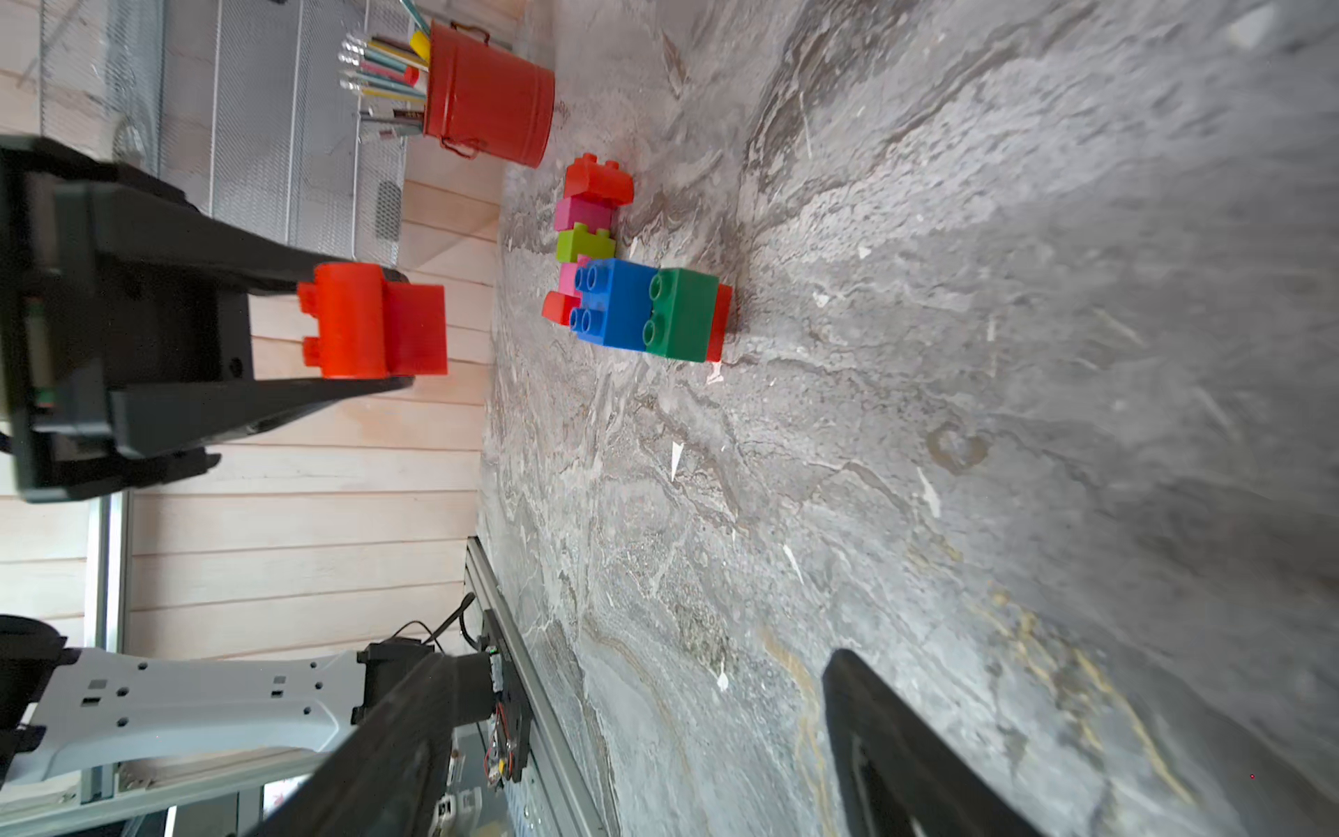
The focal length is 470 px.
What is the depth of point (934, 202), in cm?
13.1
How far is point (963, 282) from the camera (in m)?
0.123
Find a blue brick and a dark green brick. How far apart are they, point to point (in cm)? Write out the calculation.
Blue brick: at (611, 318), depth ~ 18.5 cm
Dark green brick: at (676, 333), depth ~ 18.2 cm
Difference in the image plane ~ 2.6 cm
Depth difference = 18.5 - 18.2 = 0.3 cm
Total distance = sqrt(difference in the image plane**2 + depth difference**2) = sqrt(2.6**2 + 0.3**2) = 2.6 cm
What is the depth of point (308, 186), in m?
0.563
